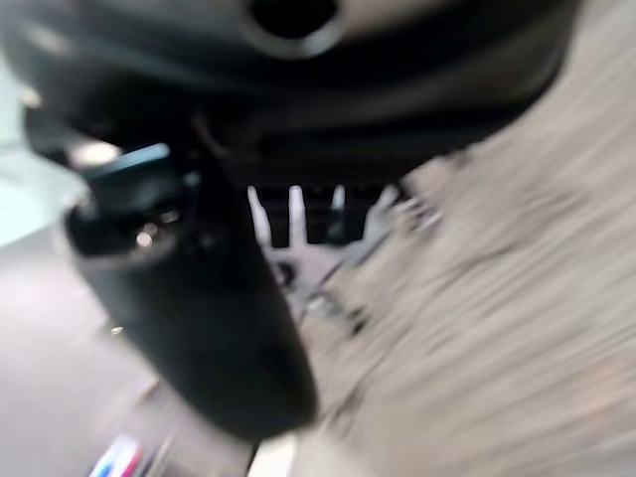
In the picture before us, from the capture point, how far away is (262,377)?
85mm

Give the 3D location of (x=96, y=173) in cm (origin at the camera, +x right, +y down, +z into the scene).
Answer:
(-4.5, -1.6, 6.2)

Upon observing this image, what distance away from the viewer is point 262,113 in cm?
6.1

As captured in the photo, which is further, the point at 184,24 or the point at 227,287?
the point at 227,287

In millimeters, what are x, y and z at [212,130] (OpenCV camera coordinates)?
(-22, -25, 63)

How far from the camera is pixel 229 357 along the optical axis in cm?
8.1

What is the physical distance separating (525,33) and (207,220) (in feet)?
0.221

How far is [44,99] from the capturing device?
0.179ft

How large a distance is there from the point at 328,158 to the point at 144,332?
6.3 centimetres

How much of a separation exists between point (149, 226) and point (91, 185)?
13mm

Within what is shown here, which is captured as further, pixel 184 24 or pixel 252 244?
pixel 252 244

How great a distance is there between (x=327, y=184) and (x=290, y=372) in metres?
0.056

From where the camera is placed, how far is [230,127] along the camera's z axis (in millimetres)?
63

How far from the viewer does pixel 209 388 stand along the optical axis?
8.2 centimetres

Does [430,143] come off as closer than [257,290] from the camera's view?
Yes

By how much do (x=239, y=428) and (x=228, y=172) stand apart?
0.073 meters

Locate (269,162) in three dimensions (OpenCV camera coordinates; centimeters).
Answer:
(-1.1, -2.0, 7.1)

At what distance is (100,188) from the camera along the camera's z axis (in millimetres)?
64

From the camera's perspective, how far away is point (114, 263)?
2.68 inches

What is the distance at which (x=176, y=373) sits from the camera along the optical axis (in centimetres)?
8.1

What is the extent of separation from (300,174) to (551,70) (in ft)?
0.174
